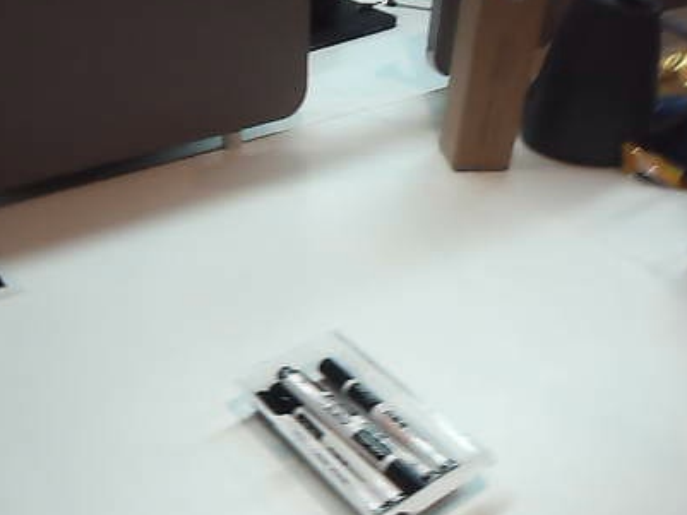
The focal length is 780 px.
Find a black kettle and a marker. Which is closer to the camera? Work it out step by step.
Black kettle: at (591, 96), depth ≈ 86.1 cm
Marker: at (336, 373), depth ≈ 59.5 cm
Compare the depths: 59.5 < 86.1
Closer to the camera: marker
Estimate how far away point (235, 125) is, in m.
0.892
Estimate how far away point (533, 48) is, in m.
0.804
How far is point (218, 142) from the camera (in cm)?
92.7
